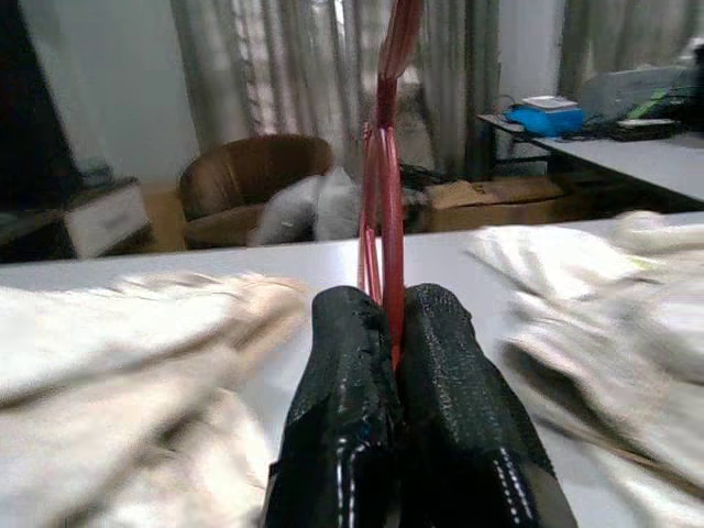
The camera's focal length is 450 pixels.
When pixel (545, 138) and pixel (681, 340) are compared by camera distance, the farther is pixel (545, 138).
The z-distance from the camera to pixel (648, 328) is 0.302 m.
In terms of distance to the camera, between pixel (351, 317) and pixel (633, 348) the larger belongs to pixel (633, 348).
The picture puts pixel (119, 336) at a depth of 0.282 m.
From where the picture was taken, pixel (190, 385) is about 0.307 m away.
